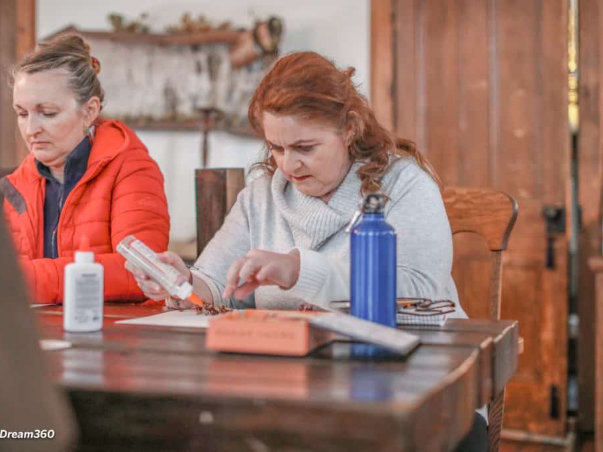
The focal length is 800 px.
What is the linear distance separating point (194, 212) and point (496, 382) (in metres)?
3.12

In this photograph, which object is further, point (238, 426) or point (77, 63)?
point (77, 63)

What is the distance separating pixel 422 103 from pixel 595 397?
145 cm

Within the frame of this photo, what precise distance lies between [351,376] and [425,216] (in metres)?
0.84

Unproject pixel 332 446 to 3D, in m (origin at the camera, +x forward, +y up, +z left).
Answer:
(0.74, -0.20, -0.03)

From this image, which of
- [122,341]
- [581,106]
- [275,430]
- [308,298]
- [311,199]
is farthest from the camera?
[581,106]

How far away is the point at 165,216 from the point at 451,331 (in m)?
1.01

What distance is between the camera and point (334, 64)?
1.85 metres

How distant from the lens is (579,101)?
340 centimetres

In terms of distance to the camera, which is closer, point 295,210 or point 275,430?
point 275,430

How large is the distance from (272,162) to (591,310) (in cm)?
196

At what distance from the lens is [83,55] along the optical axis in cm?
217

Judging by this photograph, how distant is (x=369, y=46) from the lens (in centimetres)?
374

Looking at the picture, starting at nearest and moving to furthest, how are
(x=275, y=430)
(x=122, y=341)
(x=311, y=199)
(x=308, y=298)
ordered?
(x=275, y=430), (x=122, y=341), (x=308, y=298), (x=311, y=199)

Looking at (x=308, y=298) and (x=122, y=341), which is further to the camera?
(x=308, y=298)

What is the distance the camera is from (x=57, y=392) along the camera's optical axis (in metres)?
0.60

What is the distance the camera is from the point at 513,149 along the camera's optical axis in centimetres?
346

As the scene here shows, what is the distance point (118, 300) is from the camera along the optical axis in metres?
1.91

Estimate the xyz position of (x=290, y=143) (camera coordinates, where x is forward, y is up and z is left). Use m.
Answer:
(1.74, 0.18, 0.02)

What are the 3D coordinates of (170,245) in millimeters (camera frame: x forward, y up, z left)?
(4189, -104, 688)

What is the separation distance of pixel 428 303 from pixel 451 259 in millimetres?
312

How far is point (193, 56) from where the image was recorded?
4090mm

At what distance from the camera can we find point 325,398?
0.77m
